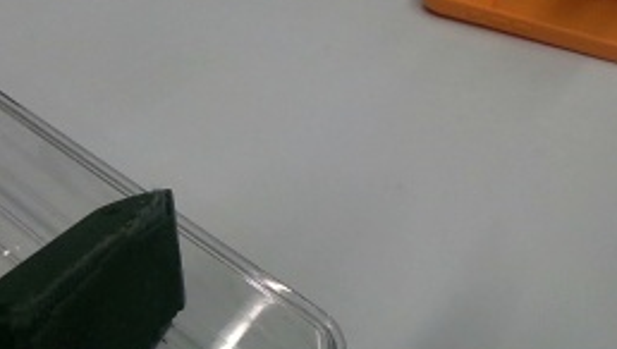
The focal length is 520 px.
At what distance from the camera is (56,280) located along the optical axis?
2.53 inches

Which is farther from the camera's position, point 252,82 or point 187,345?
point 252,82

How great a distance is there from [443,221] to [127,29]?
20.1 cm

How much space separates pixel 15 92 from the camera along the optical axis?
0.868ft

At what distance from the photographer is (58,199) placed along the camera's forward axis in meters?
0.223

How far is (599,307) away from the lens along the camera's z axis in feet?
0.613

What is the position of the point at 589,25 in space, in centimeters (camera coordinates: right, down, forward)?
(18.0, -9.6, 31.0)

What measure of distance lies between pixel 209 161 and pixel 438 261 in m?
0.108

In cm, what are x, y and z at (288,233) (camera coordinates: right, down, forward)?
(-0.7, 2.3, 21.0)

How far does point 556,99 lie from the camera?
265 millimetres

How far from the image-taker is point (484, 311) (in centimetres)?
18.7

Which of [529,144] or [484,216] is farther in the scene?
[529,144]

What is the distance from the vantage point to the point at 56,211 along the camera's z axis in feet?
0.718

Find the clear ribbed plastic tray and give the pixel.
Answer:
(25, 235)

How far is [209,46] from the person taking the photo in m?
0.289

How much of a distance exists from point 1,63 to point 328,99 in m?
0.161

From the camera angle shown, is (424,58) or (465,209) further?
(424,58)

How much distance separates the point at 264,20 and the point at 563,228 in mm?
200
